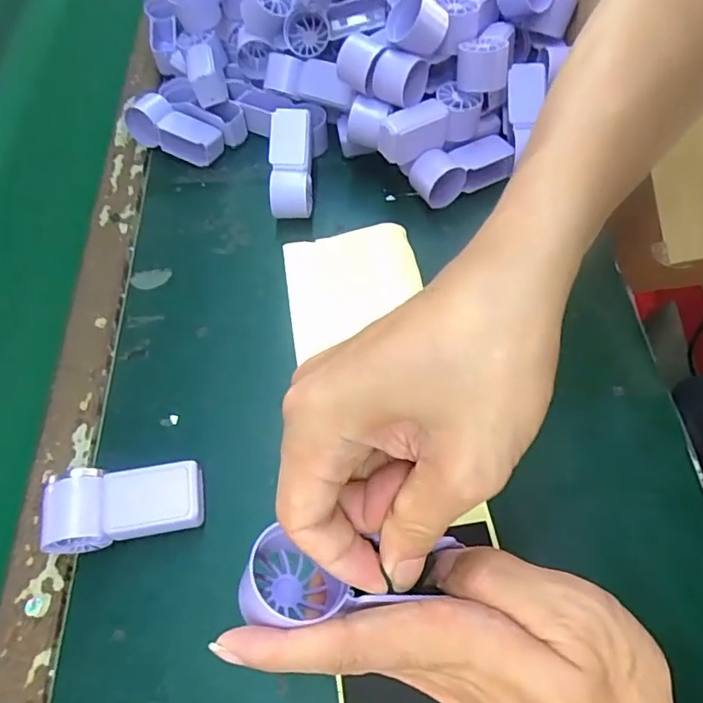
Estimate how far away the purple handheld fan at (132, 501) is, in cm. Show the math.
Edge pixels: (40, 514), (204, 502)
True size ≈ 10.1 cm
Size in the image = √((204 − 40)² + (514 − 502)²) = 164 px
Focal length ≈ 540 px
Depth = focal length × true size ÷ size in the image = 540 × 10.1 ÷ 164 = 33.3 cm
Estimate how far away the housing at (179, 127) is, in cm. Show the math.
Edge pixels: (128, 106), (217, 158)
True size ≈ 9.6 cm
Size in the image = √((217 − 128)² + (158 − 106)²) = 103 px
Depth = focal length × true size ÷ size in the image = 540 × 9.6 ÷ 103 = 50.3 cm
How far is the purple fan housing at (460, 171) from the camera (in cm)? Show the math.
Edge pixels: (414, 190), (510, 145)
True size ≈ 9.1 cm
Size in the image = √((510 − 414)² + (190 − 145)²) = 106 px
Depth = focal length × true size ÷ size in the image = 540 × 9.1 ÷ 106 = 46.4 cm
